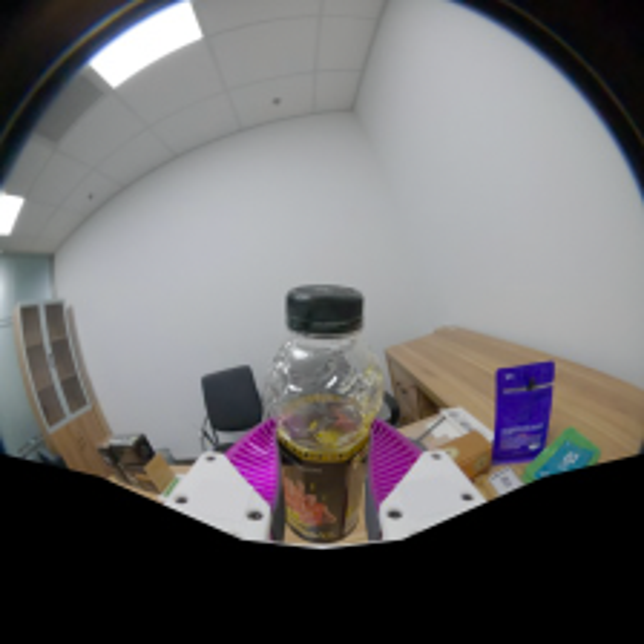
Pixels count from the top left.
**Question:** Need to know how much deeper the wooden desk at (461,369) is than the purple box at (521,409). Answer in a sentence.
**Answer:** It's 0.49 m farther away.

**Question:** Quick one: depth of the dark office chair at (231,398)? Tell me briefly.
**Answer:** 1.44 m from the camera.

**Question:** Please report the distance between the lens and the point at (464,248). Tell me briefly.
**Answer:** Approximately 1.04 m.

